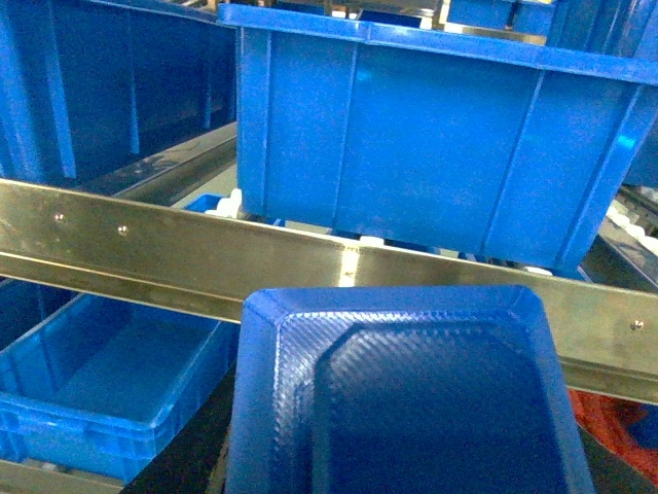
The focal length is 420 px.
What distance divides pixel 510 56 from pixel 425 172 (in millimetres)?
100

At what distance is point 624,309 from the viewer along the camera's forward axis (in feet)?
1.014

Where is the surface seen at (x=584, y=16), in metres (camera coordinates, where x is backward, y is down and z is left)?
(-0.781, -0.453, -0.460)

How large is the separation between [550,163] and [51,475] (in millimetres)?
834

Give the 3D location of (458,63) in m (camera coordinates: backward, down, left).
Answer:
(-0.296, -0.139, -0.084)

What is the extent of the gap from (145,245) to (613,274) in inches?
15.54

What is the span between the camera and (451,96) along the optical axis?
0.307 m

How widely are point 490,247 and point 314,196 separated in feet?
0.526

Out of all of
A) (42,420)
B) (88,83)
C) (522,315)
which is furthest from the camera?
(42,420)

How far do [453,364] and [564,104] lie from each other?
304 mm

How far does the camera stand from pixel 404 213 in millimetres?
358

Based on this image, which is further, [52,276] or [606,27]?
[606,27]

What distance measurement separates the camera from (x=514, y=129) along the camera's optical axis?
31.3 cm

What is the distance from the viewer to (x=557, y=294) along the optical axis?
0.309 meters

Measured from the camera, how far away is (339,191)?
357mm

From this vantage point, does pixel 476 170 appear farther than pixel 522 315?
Yes

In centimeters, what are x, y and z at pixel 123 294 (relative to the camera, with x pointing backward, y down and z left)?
(-35.5, 3.2, 18.5)

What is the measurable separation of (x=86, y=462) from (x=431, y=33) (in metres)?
0.763

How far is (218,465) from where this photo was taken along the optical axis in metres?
0.065

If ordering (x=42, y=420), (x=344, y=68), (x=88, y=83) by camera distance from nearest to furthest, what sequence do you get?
(x=344, y=68)
(x=88, y=83)
(x=42, y=420)

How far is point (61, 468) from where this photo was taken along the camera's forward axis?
0.675m

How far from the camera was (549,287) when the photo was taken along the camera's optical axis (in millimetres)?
307

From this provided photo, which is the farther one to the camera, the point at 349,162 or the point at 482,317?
the point at 349,162
